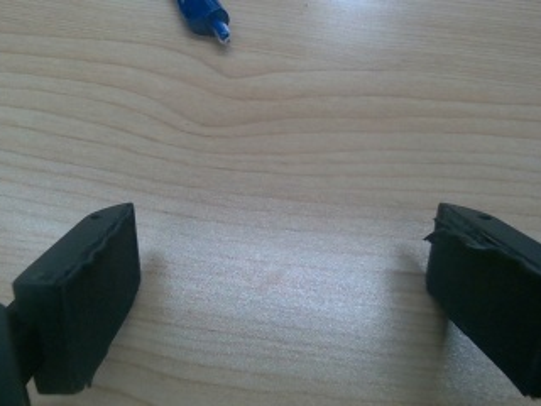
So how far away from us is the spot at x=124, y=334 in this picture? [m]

The spot at x=124, y=334 appears at a camera distance of 0.096 m.

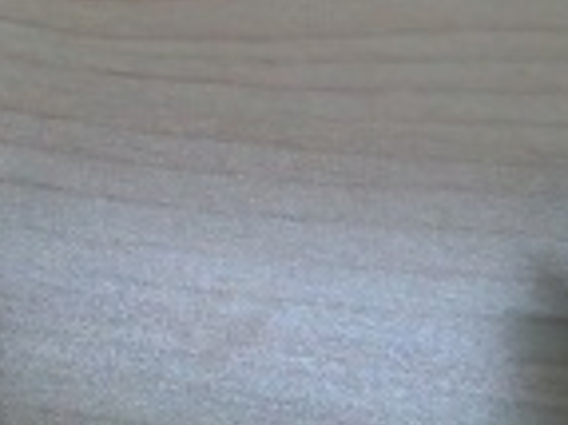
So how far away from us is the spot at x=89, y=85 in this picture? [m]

The spot at x=89, y=85 appears at a camera distance of 0.118 m.

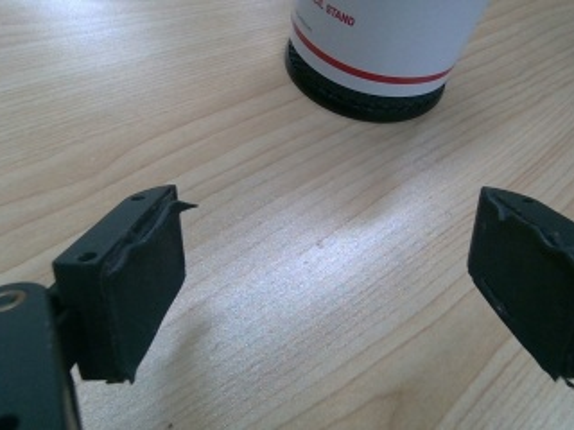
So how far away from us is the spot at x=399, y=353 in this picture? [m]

The spot at x=399, y=353 appears at a camera distance of 0.124 m.

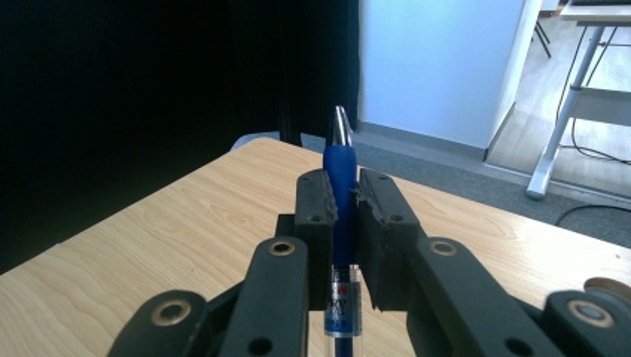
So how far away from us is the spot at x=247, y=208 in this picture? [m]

The spot at x=247, y=208 appears at a camera distance of 0.449 m.

